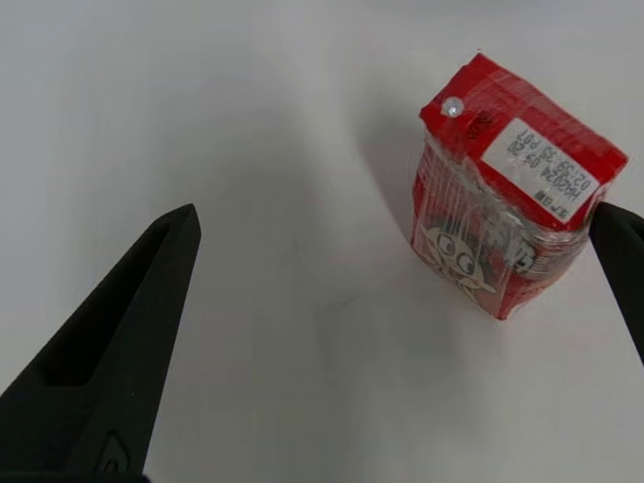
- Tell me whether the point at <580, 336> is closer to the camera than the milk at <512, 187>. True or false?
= False
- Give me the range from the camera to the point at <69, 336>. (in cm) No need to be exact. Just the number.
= 9
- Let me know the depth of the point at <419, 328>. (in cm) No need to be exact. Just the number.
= 20
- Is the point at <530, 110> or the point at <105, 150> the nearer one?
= point at <530, 110>
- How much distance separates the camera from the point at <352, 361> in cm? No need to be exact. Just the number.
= 20
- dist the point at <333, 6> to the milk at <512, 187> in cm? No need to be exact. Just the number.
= 18
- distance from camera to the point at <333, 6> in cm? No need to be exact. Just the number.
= 26
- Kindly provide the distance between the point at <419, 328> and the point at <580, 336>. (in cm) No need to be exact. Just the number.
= 6
